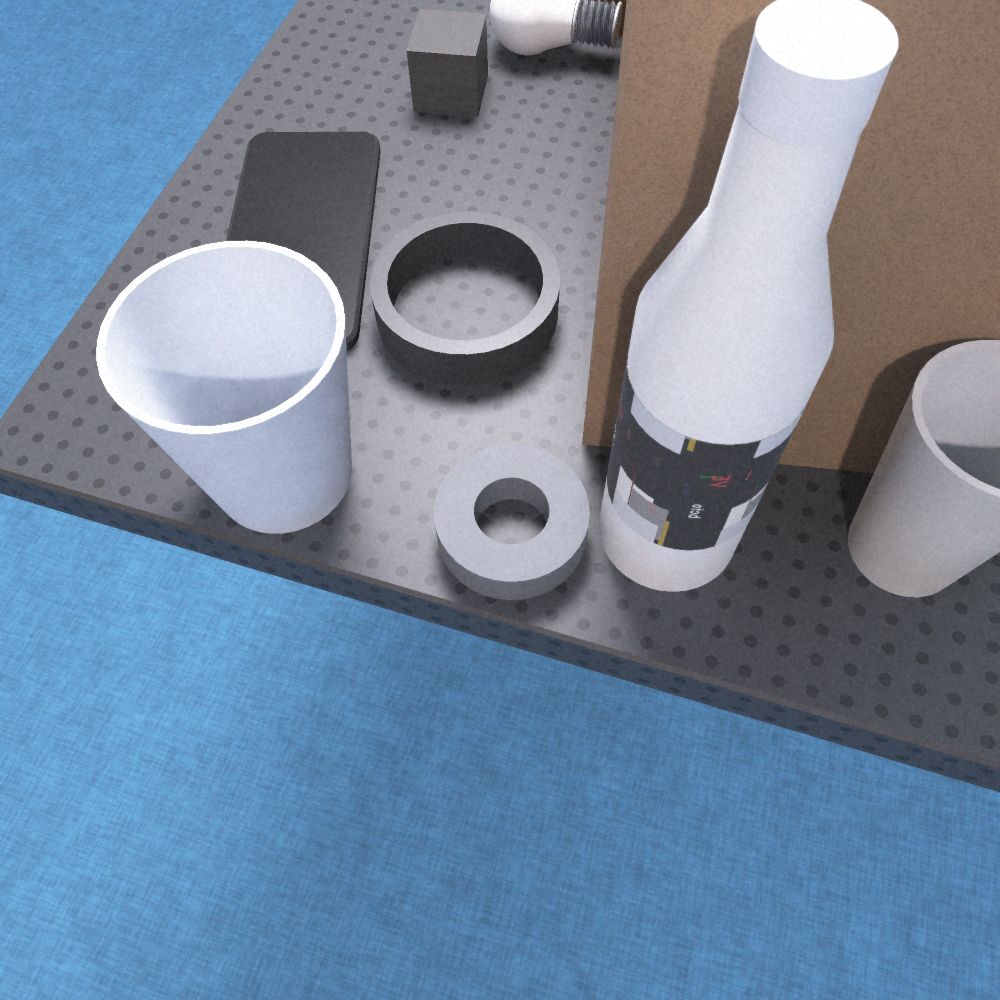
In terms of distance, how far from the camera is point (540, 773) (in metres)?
1.136

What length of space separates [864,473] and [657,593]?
115 mm

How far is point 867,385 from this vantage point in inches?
13.90

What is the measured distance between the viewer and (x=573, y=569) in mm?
383

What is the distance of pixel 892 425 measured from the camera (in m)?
0.373

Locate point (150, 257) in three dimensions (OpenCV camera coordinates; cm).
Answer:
(-18.7, -13.0, 47.8)

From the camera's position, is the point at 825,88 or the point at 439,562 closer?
the point at 825,88

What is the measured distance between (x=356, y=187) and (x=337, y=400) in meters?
0.203

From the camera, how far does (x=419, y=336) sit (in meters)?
0.418

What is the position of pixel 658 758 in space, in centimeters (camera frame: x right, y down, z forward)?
(20.3, 33.0, 114.3)

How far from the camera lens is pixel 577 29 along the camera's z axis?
530 mm

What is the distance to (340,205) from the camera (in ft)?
1.586

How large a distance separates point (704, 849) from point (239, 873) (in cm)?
56.5

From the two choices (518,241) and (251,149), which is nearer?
(518,241)

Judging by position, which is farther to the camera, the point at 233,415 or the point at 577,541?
the point at 233,415

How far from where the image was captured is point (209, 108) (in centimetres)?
177.7

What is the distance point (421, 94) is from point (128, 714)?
3.120ft

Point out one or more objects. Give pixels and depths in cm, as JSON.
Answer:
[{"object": "cube", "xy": [448, 62], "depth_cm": 50.1}]
